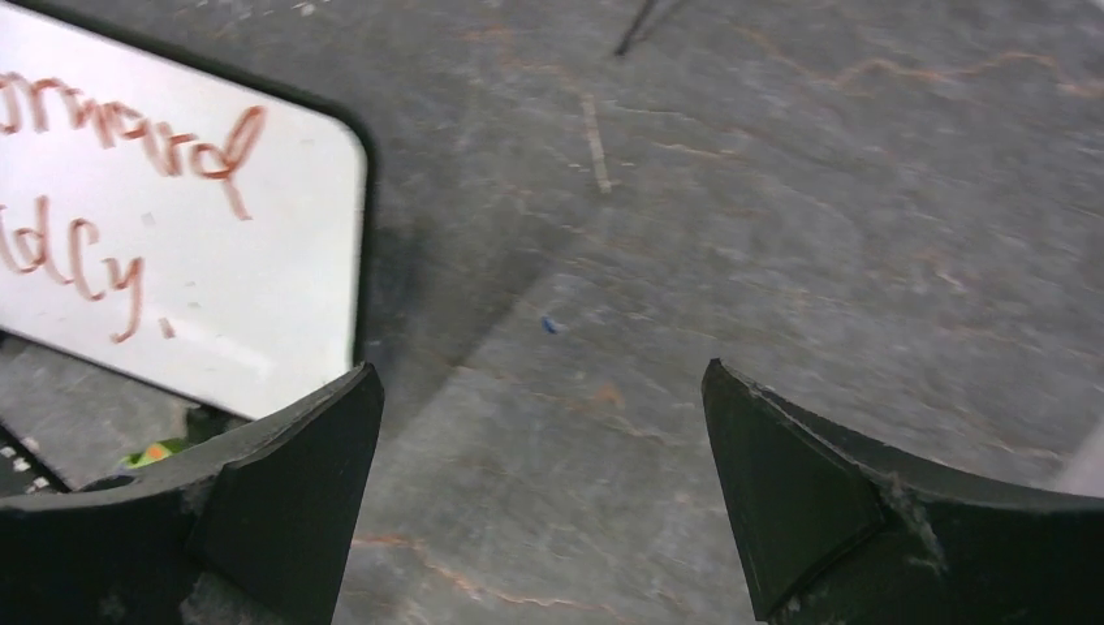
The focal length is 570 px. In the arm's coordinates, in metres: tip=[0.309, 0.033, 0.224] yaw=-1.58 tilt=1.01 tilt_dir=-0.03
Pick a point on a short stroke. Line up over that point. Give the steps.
Short stroke: at (177, 152)
Going straight down, the gripper lands at: (535, 380)
Gap right in the picture ≈ -0.152 m
Gap up in the picture ≈ 0.095 m
Picture right, in the arm's axes = (cos(yaw), sin(yaw)) = (cos(-1.58), sin(-1.58)) = (-0.009, -1.000)
Picture up, in the arm's axes = (-sin(yaw), cos(yaw)) = (1.000, -0.009)
Move = gap right · picture right + gap up · picture up = -0.152 · (-0.009, -1.000) + 0.095 · (1.000, -0.009) = (0.096, 0.151) m
Goal = tip + move = (0.309, 0.033) + (0.096, 0.151) = (0.405, 0.184) m
Distance to move = √(0.096² + 0.151²) = 0.179 m
Lined up before the move (within 0.02 m)? 0.179 ≥ 0.02, so no
